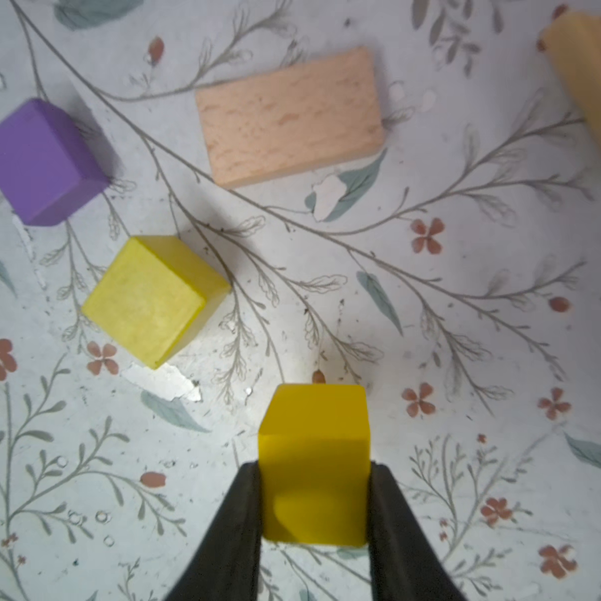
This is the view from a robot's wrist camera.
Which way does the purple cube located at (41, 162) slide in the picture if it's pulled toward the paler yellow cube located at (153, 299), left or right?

Right.

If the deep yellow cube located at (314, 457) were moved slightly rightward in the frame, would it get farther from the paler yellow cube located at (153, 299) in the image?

Yes.

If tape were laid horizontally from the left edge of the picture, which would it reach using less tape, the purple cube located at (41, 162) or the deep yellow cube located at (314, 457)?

The purple cube.

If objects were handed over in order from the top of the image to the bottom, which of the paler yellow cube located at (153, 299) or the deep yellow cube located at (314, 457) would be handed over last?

The deep yellow cube.

